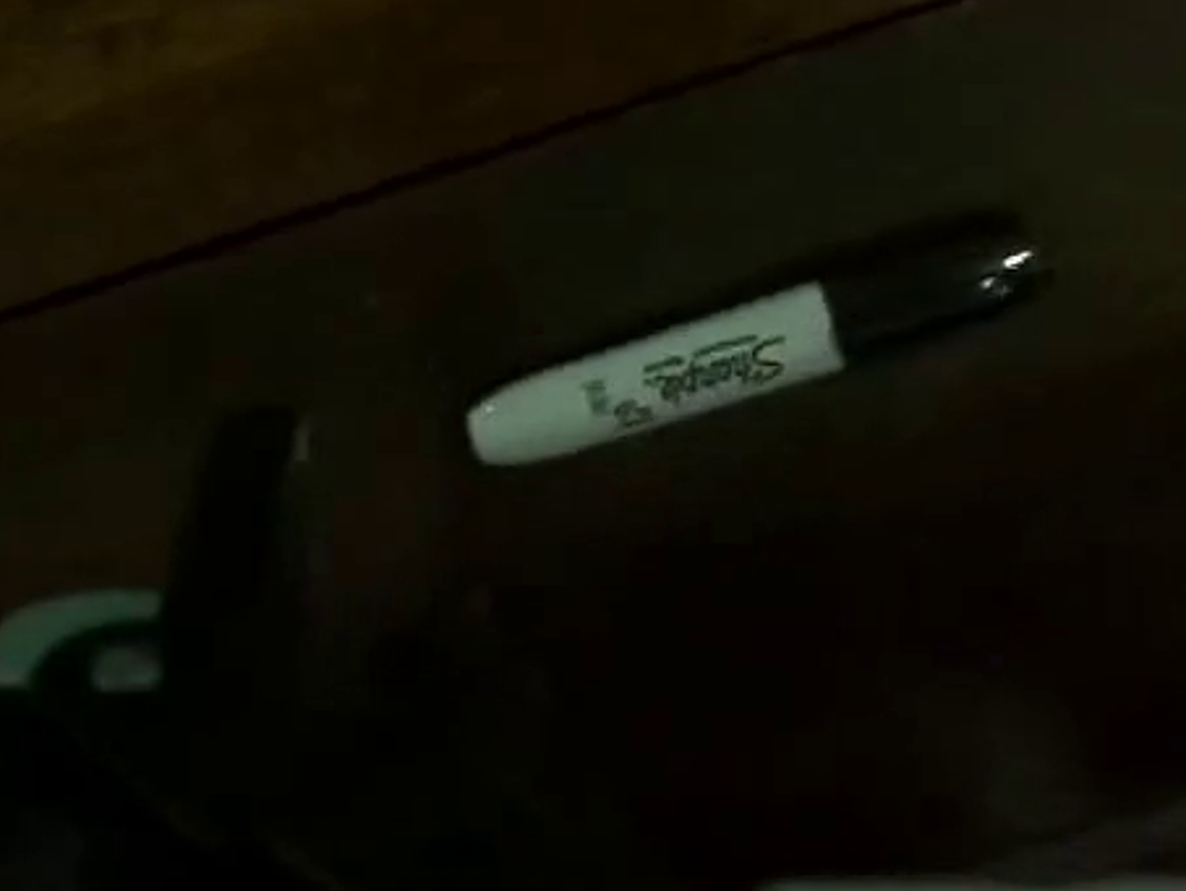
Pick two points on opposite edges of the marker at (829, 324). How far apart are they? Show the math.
True size ~ 14.0 cm
Edge pixels: (471, 443), (1037, 256)
Size in pixels = sqrt((1037 - 471)**2 + (443 - 256)**2) = 596 px
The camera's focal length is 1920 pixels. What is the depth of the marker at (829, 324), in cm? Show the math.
Distance = focal length * true size / size in pixels = 1920 * 14.0 / 596 = 45.1 cm
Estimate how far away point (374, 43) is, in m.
0.435
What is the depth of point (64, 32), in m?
0.434
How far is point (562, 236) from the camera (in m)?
0.447
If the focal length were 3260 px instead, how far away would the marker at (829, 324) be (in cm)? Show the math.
Distance = focal length * true size / size in pixels = 3260 * 14.0 / 596 = 76.6 cm
